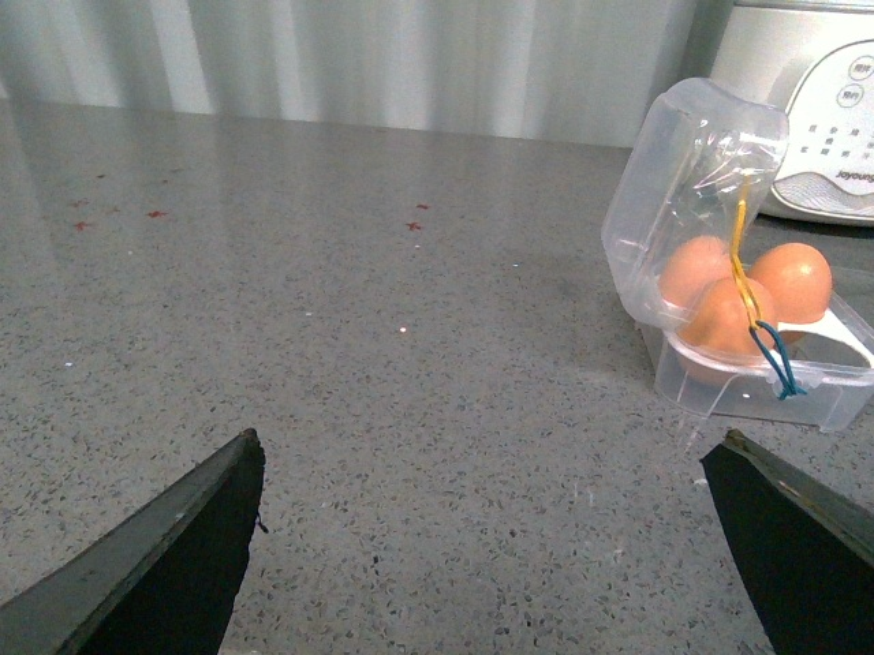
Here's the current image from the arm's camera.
Euclidean distance to the egg at (794, 272) from fingertips ... 10.1 inches.
